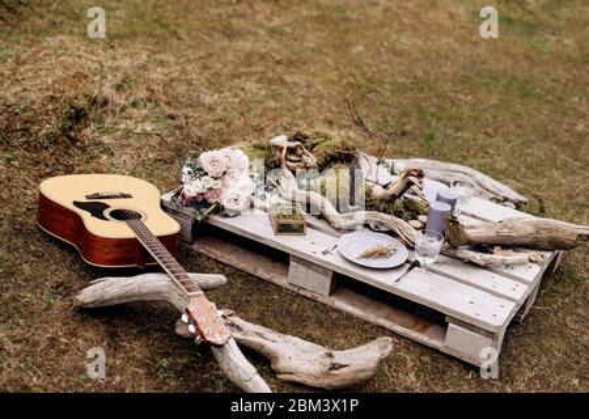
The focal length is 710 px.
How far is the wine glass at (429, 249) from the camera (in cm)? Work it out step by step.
Edges: (425, 229), (425, 269)
Physical size ~ 23.6 cm
Size in the image = 269 - 229 = 40 px
Depth = focal length * physical size / size in the image = 710 * 23.6 / 40 = 418.9 cm
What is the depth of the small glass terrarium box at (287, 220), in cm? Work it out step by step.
Edges: (269, 218), (305, 218)
Physical size ~ 22.4 cm
Size in the image = 305 - 269 = 36 px
Depth = focal length * physical size / size in the image = 710 * 22.4 / 36 = 441.8 cm
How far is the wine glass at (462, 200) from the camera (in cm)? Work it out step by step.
Edges: (454, 180), (459, 215)
Physical size ~ 24.8 cm
Size in the image = sqrt((459 - 454)**2 + (215 - 180)**2) = 35 px
Depth = focal length * physical size / size in the image = 710 * 24.8 / 35 = 503.1 cm
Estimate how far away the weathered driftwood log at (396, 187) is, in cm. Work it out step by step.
Edges: (373, 189), (422, 182)
Physical size ~ 31.9 cm
Size in the image = sqrt((422 - 373)**2 + (189 - 182)**2) = 49 px
Depth = focal length * physical size / size in the image = 710 * 31.9 / 49 = 462.2 cm
